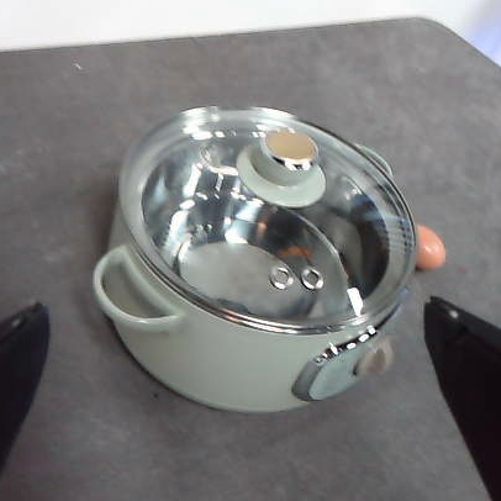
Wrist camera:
The width across the pot works out to 221 millimetres.
